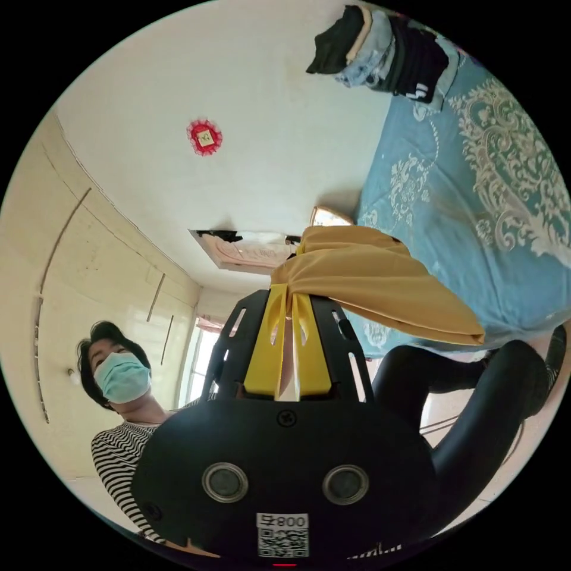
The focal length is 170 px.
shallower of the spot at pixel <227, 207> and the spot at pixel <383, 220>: The spot at pixel <383, 220>
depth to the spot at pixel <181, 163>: 1.0 m
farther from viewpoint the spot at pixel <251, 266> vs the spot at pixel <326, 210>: The spot at pixel <251, 266>
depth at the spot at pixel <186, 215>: 1.6 m
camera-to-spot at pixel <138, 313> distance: 2.1 m
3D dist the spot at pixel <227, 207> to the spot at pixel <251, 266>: 1.4 m
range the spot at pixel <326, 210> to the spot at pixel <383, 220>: 0.6 m
